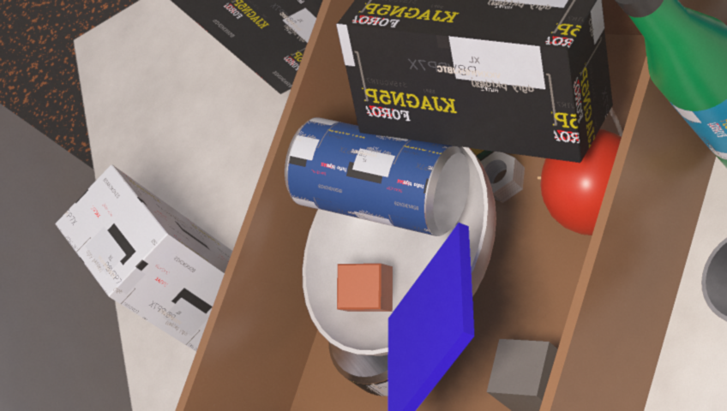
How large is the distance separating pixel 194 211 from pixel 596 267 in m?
0.480

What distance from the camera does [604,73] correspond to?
135.3 centimetres

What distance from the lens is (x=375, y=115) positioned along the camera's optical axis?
1.389 metres

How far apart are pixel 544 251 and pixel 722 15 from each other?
21.5cm

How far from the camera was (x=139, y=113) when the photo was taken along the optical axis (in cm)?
173.6

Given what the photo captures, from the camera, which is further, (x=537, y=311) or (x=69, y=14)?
(x=69, y=14)

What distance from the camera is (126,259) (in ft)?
4.663

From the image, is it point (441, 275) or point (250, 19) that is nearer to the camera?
point (441, 275)

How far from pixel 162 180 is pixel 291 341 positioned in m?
0.258

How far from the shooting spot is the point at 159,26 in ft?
5.813

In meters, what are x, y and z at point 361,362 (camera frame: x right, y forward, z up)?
(-0.002, 1.438, -0.116)

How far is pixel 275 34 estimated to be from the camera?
5.210 feet

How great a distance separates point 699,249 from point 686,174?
5.5cm

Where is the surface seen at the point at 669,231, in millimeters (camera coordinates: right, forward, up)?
(213, 1352, -18)

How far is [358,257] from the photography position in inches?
57.91

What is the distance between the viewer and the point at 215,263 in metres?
1.473

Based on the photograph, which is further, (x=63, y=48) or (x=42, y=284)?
(x=63, y=48)
